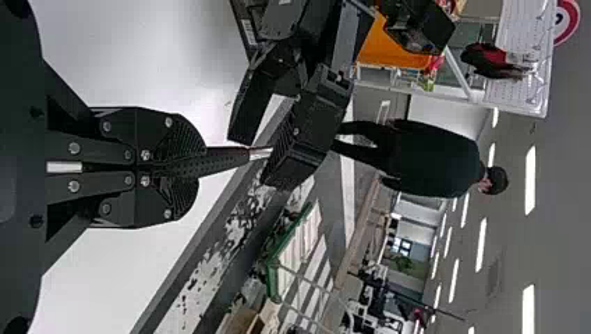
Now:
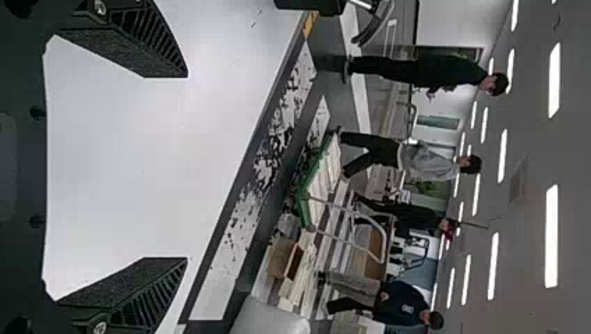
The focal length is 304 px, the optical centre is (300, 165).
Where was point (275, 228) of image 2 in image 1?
[237, 295]
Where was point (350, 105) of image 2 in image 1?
[336, 173]
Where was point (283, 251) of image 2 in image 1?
[242, 322]
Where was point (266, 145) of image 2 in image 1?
[243, 205]
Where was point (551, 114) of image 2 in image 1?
[527, 212]
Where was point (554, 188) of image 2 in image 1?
[530, 288]
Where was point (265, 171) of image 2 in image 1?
[237, 232]
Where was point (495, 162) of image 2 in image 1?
[474, 249]
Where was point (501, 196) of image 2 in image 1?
[478, 286]
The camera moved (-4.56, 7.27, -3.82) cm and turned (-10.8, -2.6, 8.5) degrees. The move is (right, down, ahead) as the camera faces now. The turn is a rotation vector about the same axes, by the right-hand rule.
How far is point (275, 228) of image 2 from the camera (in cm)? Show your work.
Match in image 1: (237, 295)
Lens distortion: small
With the camera's turn undone = (237, 295) rotated by (10.8, 2.6, -8.5) degrees = (269, 237)
Disparity in y = 237 - 228 = 9 px, too small to triangulate
Estimated depth: about 269.4 cm
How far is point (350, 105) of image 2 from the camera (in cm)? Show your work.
Match in image 1: (336, 173)
Lens distortion: small
With the camera's turn undone = (336, 173) rotated by (10.8, 2.6, -8.5) degrees = (347, 109)
Disparity in y = 109 - 105 = 4 px, too small to triangulate
Estimated depth: about 432.4 cm
